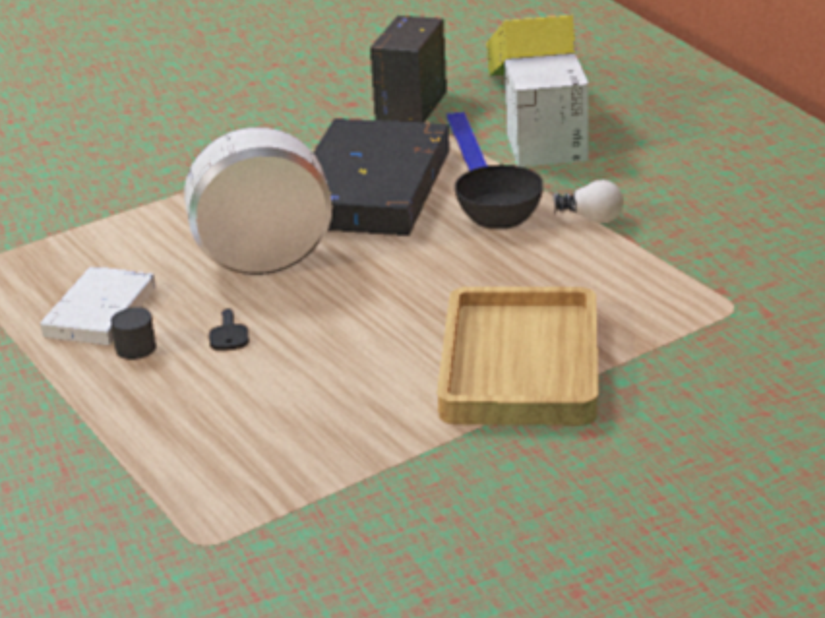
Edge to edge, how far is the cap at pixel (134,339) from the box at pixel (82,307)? 0.4 cm
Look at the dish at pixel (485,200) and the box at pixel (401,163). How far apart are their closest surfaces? 2.3 cm
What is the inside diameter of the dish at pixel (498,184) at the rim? 5.4 cm
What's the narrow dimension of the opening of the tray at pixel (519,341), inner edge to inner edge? 7.2 cm
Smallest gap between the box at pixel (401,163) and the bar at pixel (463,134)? 0.7 cm
